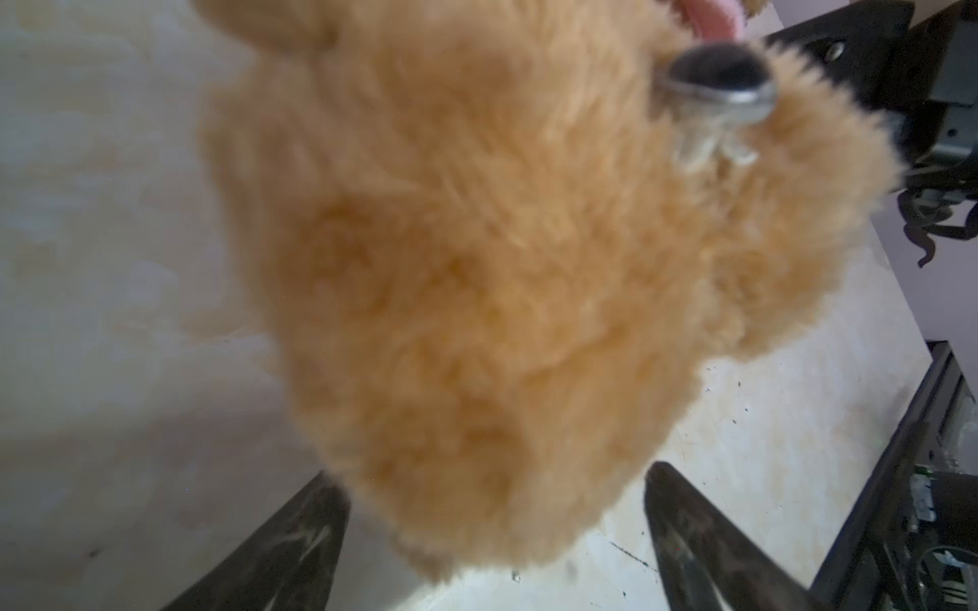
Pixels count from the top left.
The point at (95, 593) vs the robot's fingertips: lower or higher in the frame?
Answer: lower
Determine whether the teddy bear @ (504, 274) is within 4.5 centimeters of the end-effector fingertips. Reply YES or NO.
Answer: NO
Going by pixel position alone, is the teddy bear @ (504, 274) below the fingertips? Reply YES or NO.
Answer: NO
